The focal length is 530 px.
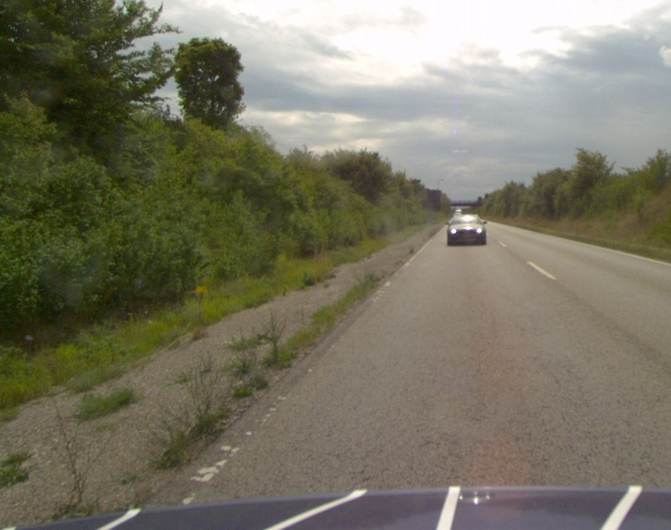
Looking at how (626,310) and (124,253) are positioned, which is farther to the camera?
(124,253)

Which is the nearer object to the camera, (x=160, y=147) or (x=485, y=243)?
(x=160, y=147)

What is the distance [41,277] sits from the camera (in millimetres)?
8246

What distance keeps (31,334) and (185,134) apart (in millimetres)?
13305

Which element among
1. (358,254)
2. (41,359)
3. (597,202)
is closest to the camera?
(41,359)

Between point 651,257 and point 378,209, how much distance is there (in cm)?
2663

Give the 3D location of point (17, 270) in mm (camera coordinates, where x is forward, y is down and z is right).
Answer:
(7829, 26, -3817)

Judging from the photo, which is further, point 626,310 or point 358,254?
point 358,254

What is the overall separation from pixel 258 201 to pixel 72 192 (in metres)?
9.32

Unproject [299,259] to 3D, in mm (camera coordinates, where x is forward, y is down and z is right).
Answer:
(18840, -233, -974)

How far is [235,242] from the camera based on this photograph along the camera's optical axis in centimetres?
1487

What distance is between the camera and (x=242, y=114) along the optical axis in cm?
2618

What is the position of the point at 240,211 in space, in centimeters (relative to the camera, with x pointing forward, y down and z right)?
(1531, -150, -234)

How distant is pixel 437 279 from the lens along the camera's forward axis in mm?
13011

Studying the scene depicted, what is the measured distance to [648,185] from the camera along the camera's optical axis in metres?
32.3

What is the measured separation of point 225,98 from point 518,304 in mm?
17841

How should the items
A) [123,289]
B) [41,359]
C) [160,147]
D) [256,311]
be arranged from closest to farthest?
[41,359] → [123,289] → [256,311] → [160,147]

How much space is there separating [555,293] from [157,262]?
7192mm

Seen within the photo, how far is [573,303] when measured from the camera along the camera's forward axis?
8.71 m

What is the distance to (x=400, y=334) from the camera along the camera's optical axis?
748cm

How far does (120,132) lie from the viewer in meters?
14.9

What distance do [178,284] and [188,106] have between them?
15.1 metres

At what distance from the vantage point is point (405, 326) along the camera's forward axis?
7952 millimetres
